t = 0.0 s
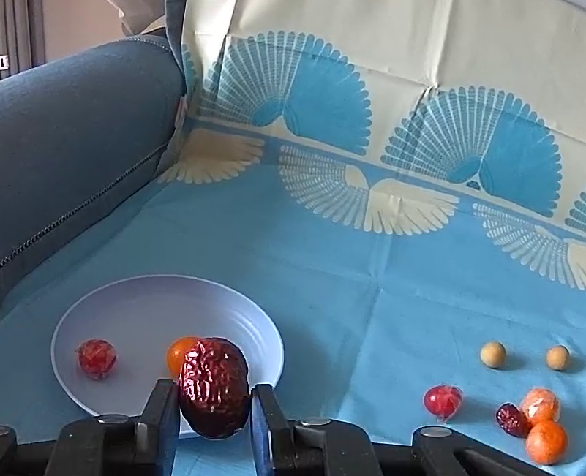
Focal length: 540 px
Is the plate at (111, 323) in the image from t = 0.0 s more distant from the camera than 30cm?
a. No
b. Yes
b

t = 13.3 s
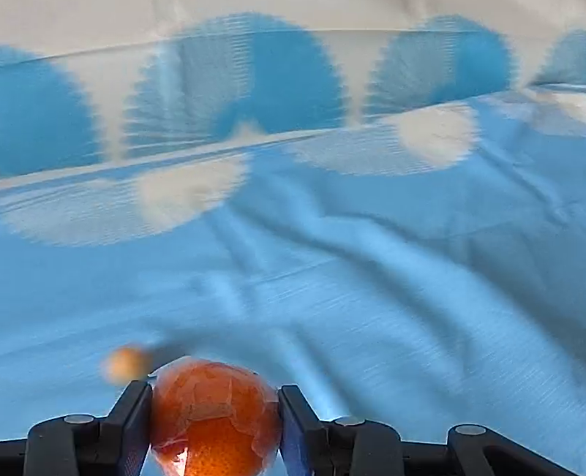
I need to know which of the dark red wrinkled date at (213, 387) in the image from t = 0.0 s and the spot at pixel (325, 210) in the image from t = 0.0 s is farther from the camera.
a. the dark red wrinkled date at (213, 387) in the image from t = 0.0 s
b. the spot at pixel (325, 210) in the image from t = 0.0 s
b

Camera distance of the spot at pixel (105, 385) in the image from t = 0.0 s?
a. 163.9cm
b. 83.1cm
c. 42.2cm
c

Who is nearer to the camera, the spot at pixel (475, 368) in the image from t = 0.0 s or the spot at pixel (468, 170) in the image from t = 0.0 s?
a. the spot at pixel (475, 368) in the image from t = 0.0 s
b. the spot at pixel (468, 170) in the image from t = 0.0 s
a

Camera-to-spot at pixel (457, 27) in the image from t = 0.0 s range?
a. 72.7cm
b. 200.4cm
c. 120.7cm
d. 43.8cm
a

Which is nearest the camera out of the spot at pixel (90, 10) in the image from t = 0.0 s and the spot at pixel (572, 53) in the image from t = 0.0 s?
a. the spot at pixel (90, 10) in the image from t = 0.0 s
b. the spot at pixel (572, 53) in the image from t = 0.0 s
b

